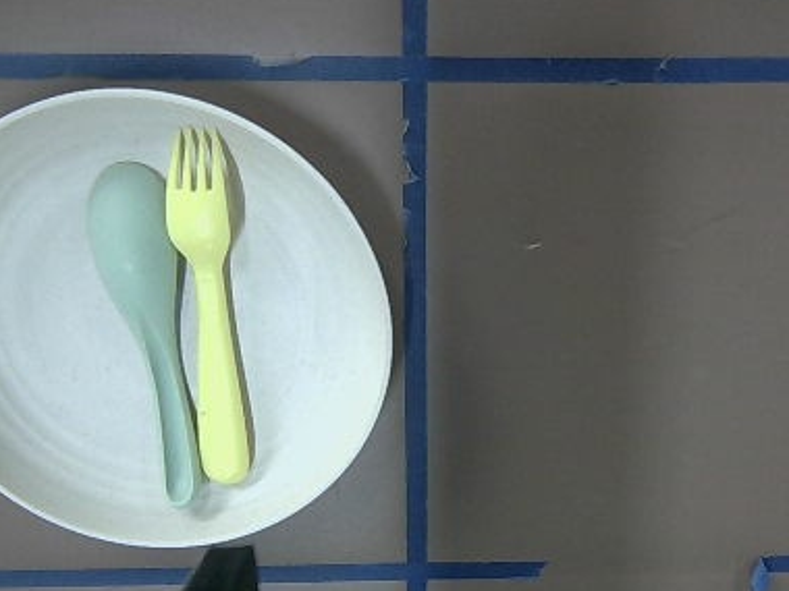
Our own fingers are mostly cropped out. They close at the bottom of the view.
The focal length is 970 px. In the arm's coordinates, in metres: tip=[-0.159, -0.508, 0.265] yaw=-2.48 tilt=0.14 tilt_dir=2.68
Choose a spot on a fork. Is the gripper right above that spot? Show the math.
Fork: at (196, 193)
Where the gripper would land: (478, 214)
Gap right in the image ≈ -0.113 m
Gap up in the image ≈ 0.016 m
Image right, in the arm's axes = (cos(yaw), sin(yaw)) = (cos(-2.48), sin(-2.48)) = (-0.789, -0.614)
Image up, in the arm's axes = (-sin(yaw), cos(yaw)) = (0.614, -0.789)
Move = gap right × image right + gap up × image up = -0.113 × (-0.789, -0.614) + 0.016 × (0.614, -0.789) = (0.099, 0.057) m
New position = tip + move = (-0.159, -0.508) + (0.099, 0.057) = (-0.060, -0.451) m
Distance to move = √(0.099² + 0.057²) = 0.114 m
Lined up (within 0.02 m)? 0.114 ≥ 0.02, so no
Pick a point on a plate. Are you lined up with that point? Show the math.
Plate: at (25, 363)
Where the gripper would land: (478, 214)
Gap right in the image ≈ -0.199 m
Gap up in the image ≈ -0.060 m
Image right, in the arm's axes = (cos(yaw), sin(yaw)) = (cos(-2.48), sin(-2.48)) = (-0.789, -0.614)
Image up, in the arm's axes = (-sin(yaw), cos(yaw)) = (0.614, -0.789)
Move = gap right × image right + gap up × image up = -0.199 × (-0.789, -0.614) + (-0.060) × (0.614, -0.789) = (0.120, 0.170) m
New position = tip + move = (-0.159, -0.508) + (0.120, 0.170) = (-0.039, -0.338) m
Distance to move = √(0.120² + 0.170²) = 0.208 m
Lined up (within 0.02 m)? 0.208 ≥ 0.02, so no
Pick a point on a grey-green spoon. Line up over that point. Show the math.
Grey-green spoon: at (135, 256)
Where the gripper would land: (478, 214)
Gap right in the image ≈ -0.141 m
Gap up in the image ≈ -0.010 m
Image right, in the arm's axes = (cos(yaw), sin(yaw)) = (cos(-2.48), sin(-2.48)) = (-0.789, -0.614)
Image up, in the arm's axes = (-sin(yaw), cos(yaw)) = (0.614, -0.789)
Move = gap right × image right + gap up × image up = -0.141 × (-0.789, -0.614) + (-0.010) × (0.614, -0.789) = (0.105, 0.094) m
New position = tip + move = (-0.159, -0.508) + (0.105, 0.094) = (-0.054, -0.414) m
Distance to move = √(0.105² + 0.094²) = 0.141 m
Lined up before the move (within 0.02 m)? 0.141 ≥ 0.02, so no
